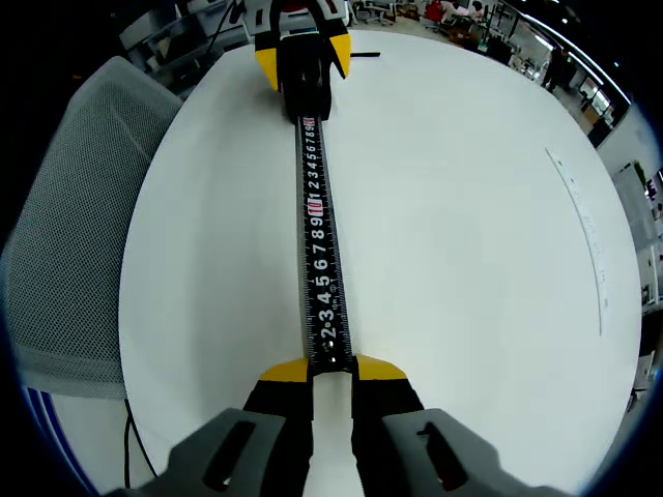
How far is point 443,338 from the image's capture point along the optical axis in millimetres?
127

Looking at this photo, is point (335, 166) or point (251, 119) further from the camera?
point (251, 119)

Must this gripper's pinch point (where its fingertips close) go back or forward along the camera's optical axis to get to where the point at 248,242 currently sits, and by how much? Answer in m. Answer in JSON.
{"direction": "forward", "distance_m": 0.024}

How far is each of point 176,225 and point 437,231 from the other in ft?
0.713

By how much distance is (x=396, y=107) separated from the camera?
0.196 meters

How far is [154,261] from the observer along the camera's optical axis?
146 millimetres

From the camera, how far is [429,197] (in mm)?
159

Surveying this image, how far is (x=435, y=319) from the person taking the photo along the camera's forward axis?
5.17 inches

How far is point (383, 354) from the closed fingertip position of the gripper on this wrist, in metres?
0.027

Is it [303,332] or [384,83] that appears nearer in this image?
[303,332]

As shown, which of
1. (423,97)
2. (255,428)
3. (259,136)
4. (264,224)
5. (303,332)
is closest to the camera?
(255,428)

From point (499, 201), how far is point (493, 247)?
53mm

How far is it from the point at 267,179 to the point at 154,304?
0.477 feet

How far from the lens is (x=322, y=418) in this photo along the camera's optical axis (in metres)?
0.113

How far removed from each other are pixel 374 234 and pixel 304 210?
51mm

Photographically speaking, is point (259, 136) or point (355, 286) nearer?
point (355, 286)

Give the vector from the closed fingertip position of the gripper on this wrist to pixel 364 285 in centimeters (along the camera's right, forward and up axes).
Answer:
(1.5, 1.4, 4.3)

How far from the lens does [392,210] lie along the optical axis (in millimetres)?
155

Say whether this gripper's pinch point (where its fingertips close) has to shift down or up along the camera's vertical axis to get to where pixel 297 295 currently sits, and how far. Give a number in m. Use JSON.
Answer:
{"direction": "up", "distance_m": 0.037}

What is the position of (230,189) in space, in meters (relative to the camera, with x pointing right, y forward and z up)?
(-0.088, 0.164, 0.056)

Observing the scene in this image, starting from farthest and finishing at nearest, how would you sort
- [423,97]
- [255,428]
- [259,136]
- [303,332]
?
[423,97] → [259,136] → [303,332] → [255,428]

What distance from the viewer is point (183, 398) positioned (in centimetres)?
11.3

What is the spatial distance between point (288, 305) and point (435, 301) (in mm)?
98

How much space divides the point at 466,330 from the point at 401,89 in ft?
0.910

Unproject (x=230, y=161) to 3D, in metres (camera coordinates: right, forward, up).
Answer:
(-0.098, 0.175, 0.090)

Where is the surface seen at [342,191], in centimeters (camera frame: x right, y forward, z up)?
(0.5, 16.1, 5.0)

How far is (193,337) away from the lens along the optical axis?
129 millimetres
